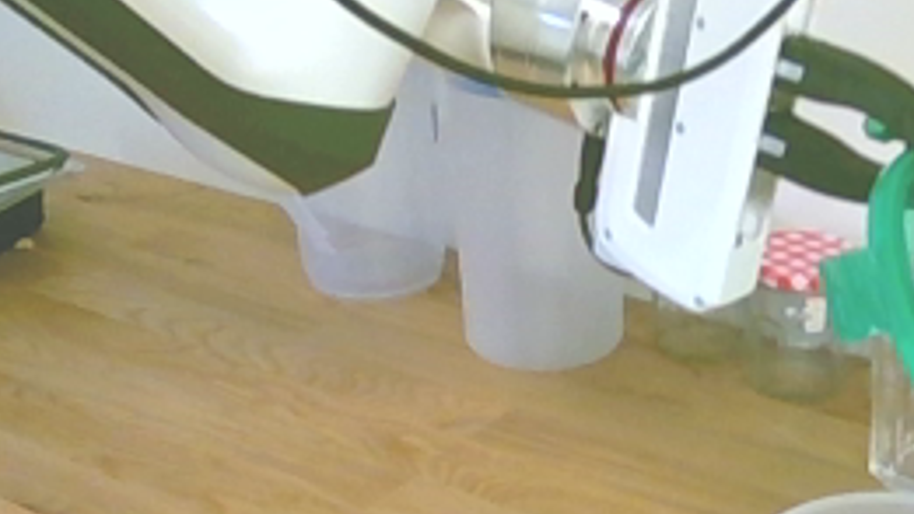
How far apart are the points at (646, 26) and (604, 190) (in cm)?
7.7
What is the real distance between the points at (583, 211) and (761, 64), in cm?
12.9
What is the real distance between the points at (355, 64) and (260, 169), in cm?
5.6
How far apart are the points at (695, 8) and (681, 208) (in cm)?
8.3
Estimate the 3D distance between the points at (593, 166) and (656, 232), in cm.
5.2
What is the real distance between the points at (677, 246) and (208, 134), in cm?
19.8
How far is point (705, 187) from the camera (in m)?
0.570
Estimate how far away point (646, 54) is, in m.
0.568
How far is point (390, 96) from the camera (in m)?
0.562
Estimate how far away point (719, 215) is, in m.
0.571
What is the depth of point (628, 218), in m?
0.602
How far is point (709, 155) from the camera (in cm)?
56.4
